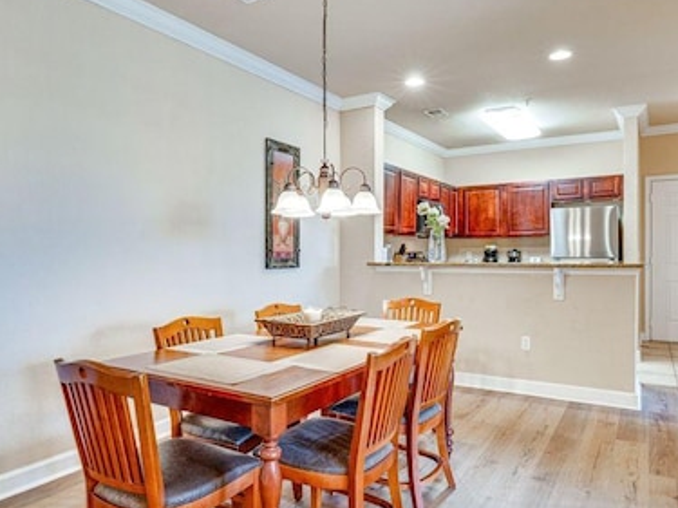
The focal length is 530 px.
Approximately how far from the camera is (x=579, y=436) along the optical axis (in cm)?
317

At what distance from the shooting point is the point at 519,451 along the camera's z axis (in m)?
2.97

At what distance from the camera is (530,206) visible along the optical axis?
21.0 feet

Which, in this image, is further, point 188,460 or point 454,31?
point 454,31

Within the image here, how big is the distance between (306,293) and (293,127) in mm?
1377

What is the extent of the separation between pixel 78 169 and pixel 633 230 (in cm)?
469

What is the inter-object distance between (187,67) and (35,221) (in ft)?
4.65

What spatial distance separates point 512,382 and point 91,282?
3.11 meters

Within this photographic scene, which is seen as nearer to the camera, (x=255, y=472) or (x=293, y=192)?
(x=255, y=472)

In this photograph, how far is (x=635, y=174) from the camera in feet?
16.4

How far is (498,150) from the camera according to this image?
6.83 m

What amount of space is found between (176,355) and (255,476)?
689mm

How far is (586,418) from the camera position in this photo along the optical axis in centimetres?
350

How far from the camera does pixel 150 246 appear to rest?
3.27 m

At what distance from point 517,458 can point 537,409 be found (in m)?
0.96

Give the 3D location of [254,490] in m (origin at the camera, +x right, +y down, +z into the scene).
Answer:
(-0.28, 0.78, 1.75)

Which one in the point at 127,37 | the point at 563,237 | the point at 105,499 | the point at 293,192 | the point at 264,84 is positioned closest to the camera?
the point at 105,499

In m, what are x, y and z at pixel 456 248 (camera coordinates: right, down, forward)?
(1.61, -0.07, 7.16)

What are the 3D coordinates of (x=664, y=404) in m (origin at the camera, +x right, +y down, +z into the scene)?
(2.42, 1.11, 3.76)

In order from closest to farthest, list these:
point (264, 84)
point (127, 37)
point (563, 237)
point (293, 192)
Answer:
point (293, 192) < point (127, 37) < point (264, 84) < point (563, 237)

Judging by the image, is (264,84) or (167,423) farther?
(264,84)

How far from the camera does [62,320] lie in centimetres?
282

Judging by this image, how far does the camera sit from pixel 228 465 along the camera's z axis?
1731 millimetres
